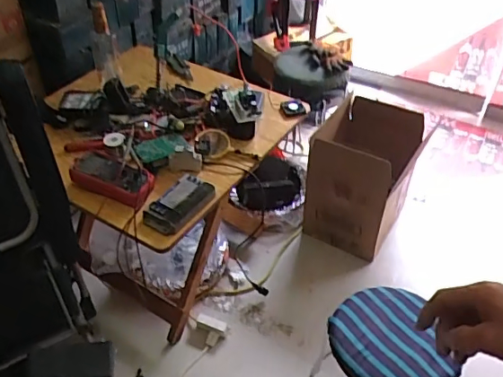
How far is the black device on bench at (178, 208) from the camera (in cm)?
111.9
